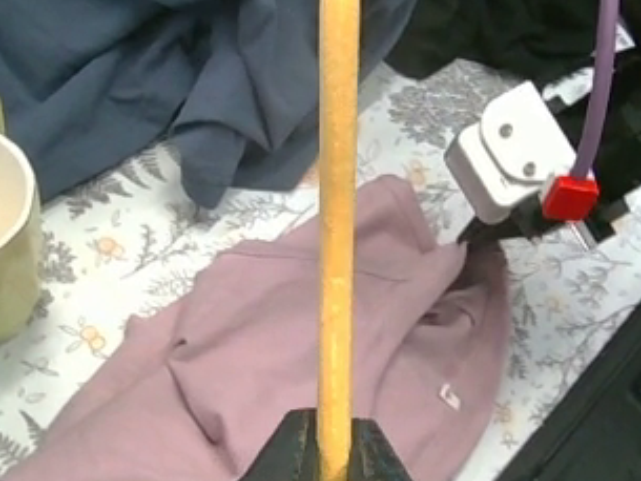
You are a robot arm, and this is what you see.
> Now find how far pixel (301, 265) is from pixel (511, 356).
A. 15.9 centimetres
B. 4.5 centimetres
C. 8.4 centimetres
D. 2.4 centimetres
A
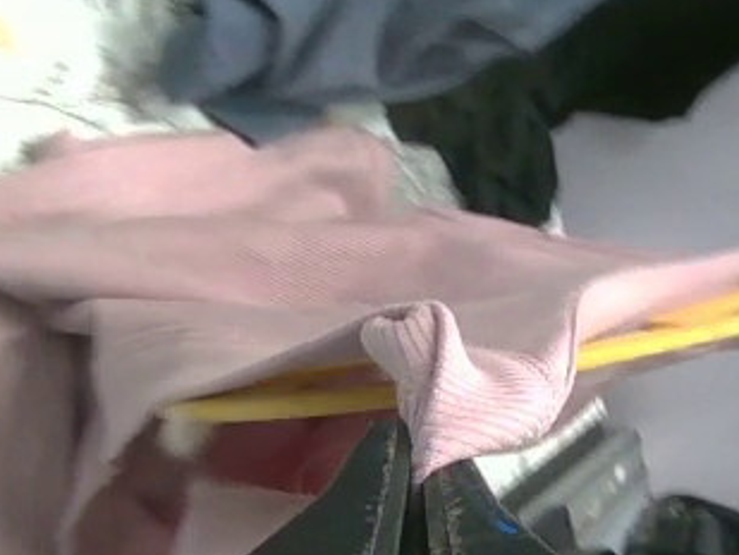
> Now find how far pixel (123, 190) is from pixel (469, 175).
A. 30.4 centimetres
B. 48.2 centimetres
A
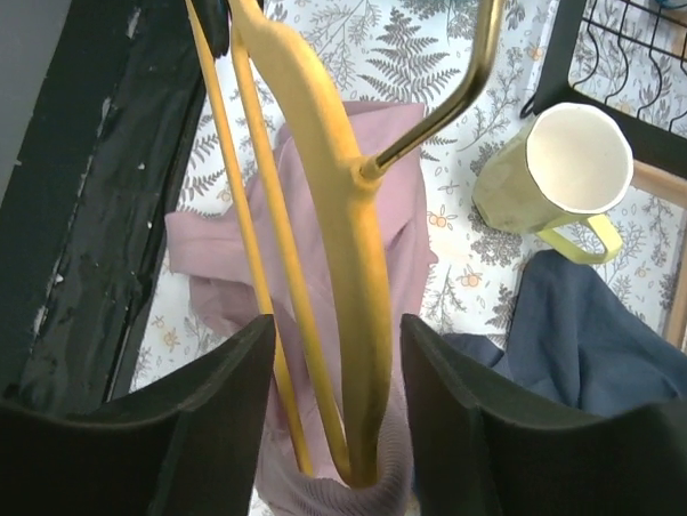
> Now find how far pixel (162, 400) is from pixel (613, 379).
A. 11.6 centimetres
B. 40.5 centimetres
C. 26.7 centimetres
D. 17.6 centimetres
B
